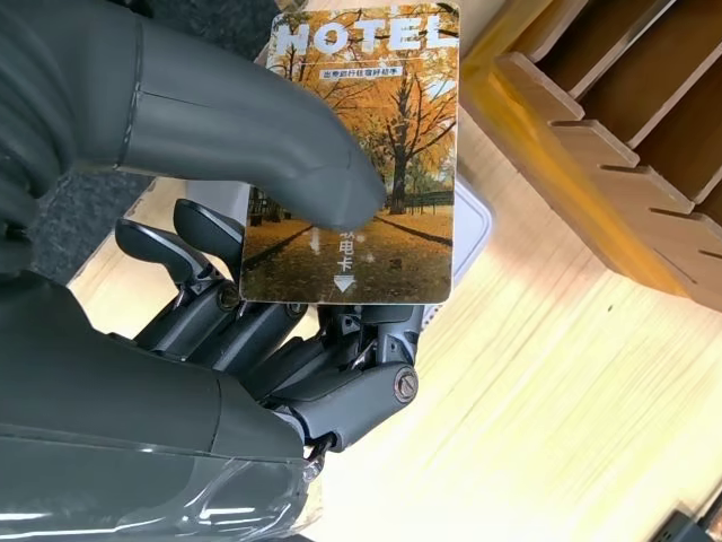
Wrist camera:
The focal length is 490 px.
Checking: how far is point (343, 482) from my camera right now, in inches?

about 10.8 inches

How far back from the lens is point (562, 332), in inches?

about 11.6 inches

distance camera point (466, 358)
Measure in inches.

about 11.0 inches

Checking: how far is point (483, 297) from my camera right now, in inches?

about 10.9 inches

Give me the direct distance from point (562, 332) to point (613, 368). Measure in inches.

about 1.9 inches

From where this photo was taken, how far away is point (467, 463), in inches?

about 11.6 inches

